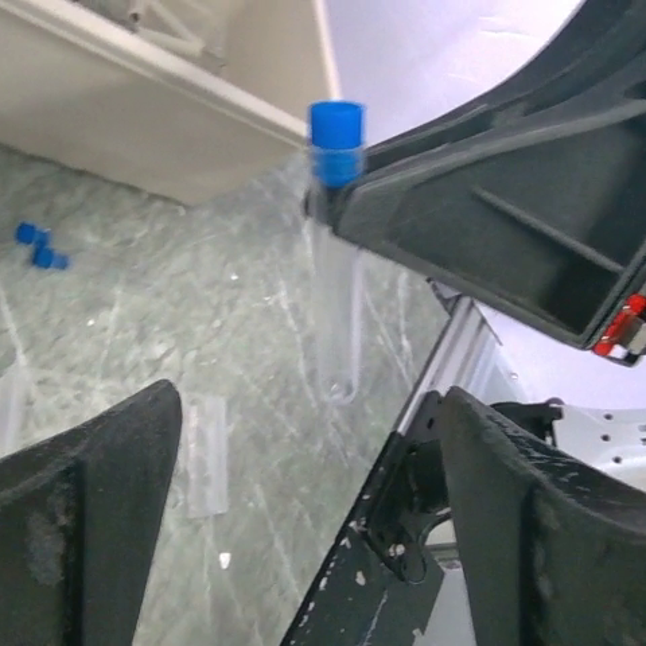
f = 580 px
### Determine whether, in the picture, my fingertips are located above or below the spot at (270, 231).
below

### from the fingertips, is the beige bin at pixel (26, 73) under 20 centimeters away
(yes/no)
no

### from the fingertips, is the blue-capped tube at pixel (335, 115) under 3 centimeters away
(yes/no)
no

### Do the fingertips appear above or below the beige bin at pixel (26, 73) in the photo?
below

